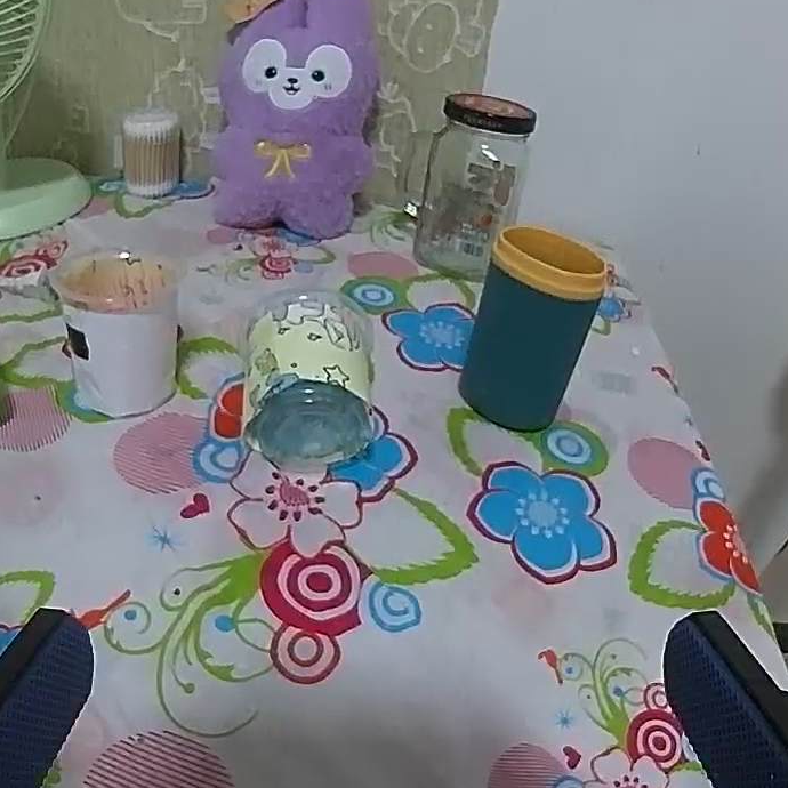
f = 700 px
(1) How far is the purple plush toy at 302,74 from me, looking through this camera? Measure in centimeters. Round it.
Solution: 53
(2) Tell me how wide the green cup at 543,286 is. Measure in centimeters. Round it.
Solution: 6
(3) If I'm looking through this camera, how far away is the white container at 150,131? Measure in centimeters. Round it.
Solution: 59
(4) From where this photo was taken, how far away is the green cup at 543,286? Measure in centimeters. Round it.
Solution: 36
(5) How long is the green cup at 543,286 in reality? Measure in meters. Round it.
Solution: 0.12
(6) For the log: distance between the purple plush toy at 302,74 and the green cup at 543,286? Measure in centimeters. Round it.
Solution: 31
